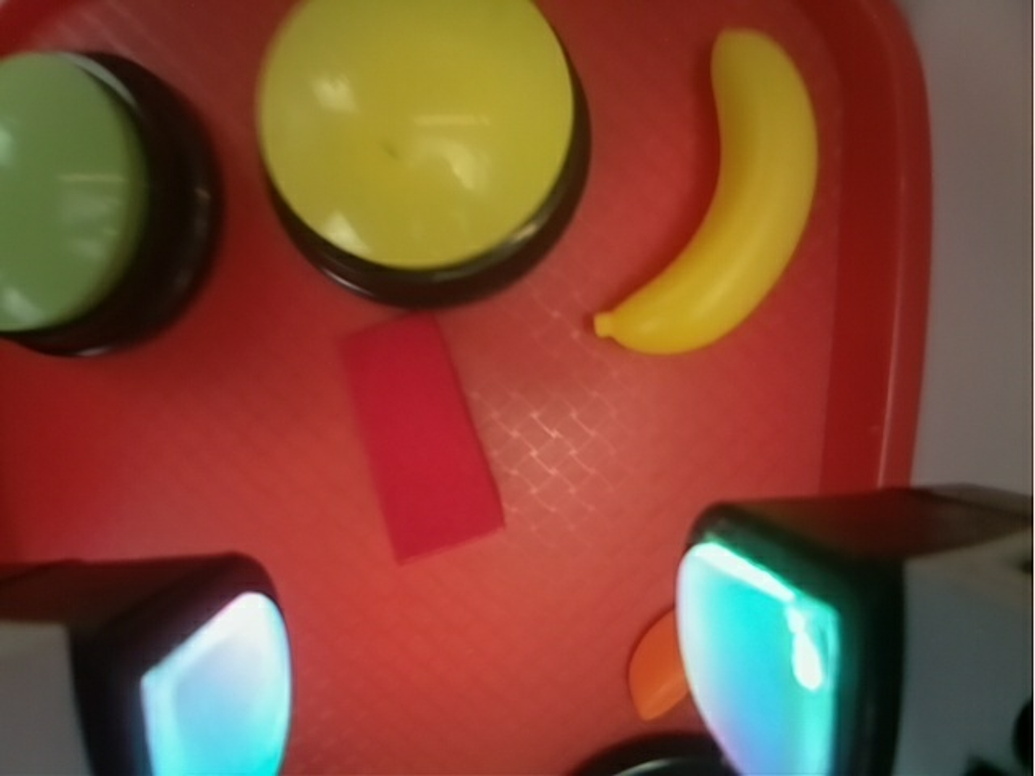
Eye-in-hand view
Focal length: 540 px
To grasp the wedge @ (422,434), the gripper must open about 3.1 centimeters.
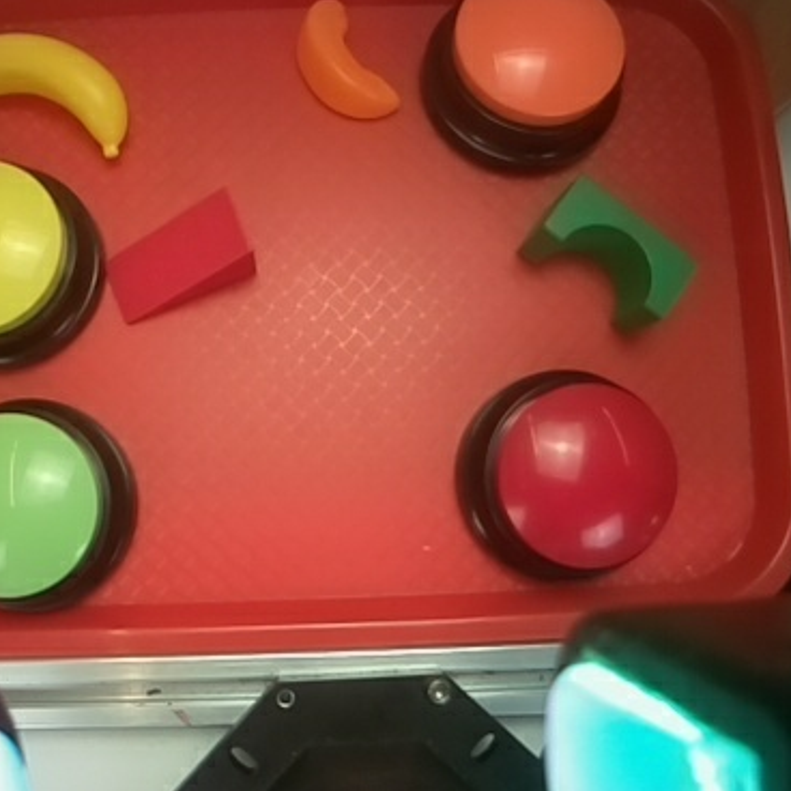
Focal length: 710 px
To grasp the small dark-red wedge block @ (181,259), the gripper must open about 3.4 centimeters.
